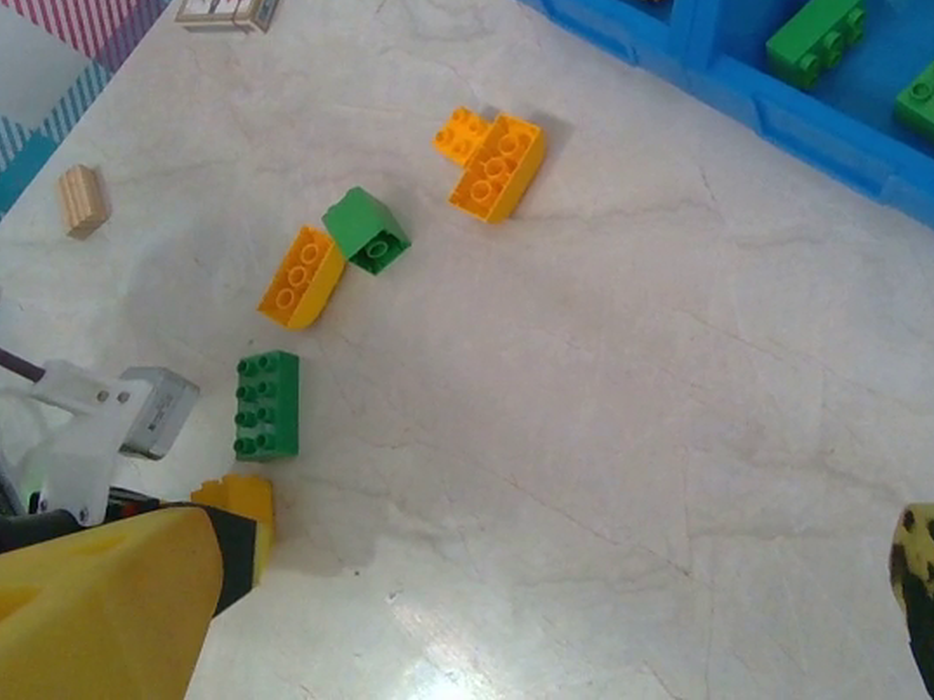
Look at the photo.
the orange lego at pixel 313,266, width
(A) 0.018 metres
(B) 0.026 metres
(C) 0.037 metres
(D) 0.054 metres
C
